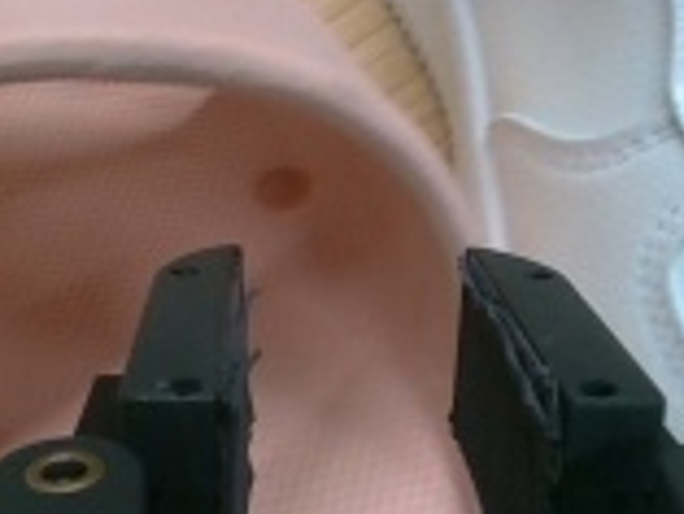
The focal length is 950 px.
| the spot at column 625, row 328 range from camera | 0.14 metres |
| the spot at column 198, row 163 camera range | 0.17 metres |
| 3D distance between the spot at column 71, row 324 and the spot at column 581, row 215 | 0.09 metres |
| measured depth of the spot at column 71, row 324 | 0.16 metres |
